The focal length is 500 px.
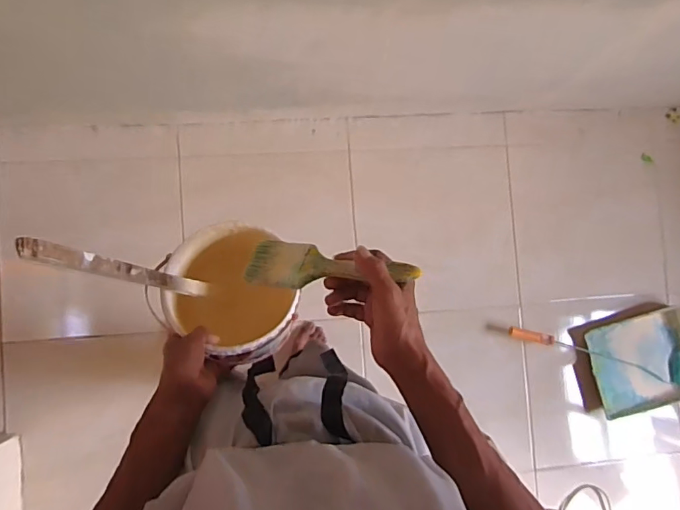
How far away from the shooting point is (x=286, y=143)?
4.937ft

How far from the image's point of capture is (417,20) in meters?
1.026

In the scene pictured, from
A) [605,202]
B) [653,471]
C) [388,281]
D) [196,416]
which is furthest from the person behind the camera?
[605,202]

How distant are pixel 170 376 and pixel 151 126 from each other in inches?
41.21

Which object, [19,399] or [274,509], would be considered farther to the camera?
[19,399]

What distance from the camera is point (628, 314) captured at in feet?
5.028

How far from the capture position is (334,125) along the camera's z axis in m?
1.492

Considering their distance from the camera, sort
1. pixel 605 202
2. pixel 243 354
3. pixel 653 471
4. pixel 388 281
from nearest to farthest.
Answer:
pixel 388 281, pixel 243 354, pixel 653 471, pixel 605 202

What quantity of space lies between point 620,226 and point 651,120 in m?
0.351

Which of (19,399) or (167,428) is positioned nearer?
(167,428)

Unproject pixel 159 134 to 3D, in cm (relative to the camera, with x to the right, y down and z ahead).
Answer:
(-51.6, -34.4, 142.7)

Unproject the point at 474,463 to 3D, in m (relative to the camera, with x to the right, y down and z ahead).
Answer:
(0.124, 0.192, 0.460)

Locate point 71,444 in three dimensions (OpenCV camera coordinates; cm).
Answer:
(-76.3, 53.8, 139.1)

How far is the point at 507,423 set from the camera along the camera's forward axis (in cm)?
159.7

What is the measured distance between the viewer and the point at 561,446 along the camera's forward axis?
5.107 ft

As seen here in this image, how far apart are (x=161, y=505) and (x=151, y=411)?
0.111 m

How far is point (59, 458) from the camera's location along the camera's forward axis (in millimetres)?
1376

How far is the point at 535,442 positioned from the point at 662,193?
0.891m

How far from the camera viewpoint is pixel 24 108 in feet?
4.282

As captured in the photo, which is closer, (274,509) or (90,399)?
(274,509)

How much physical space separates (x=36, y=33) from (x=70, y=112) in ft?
0.788

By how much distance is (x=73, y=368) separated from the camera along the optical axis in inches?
55.27

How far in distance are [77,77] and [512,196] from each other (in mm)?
1278
